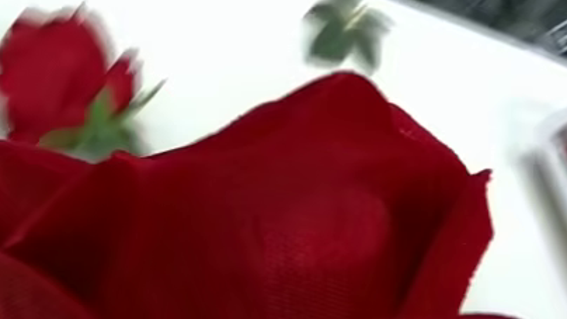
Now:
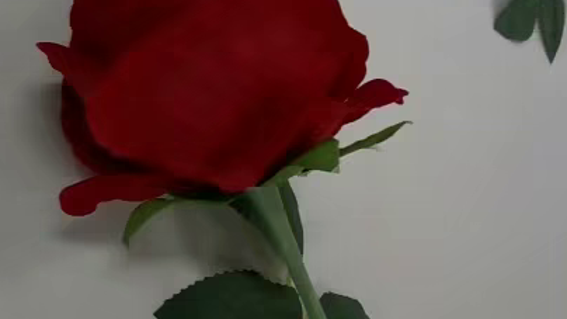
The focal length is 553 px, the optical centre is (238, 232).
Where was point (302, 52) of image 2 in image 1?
[81, 59]
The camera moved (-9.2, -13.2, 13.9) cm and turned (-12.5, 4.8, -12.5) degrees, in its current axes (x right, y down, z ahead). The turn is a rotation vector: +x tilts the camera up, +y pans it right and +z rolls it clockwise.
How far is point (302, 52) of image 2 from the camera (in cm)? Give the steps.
Match in image 1: (81, 59)
Lens distortion: small
With the camera's turn undone = (81, 59) rotated by (12.5, -4.8, 12.5) degrees = (71, -133)
Parallax in x = 71 − 302 = -231 px
Pixels from centre = 71 − 238 = -167 px
Depth = (focal length × move right − pixels from centre × move ahead) / parallax = (553 × (-9.2) − (-167) × 13.9) / (-231) = (-5087.6 − (-2321.3)) / (-231) = -2766.3 / (-231) = 12.0 cm
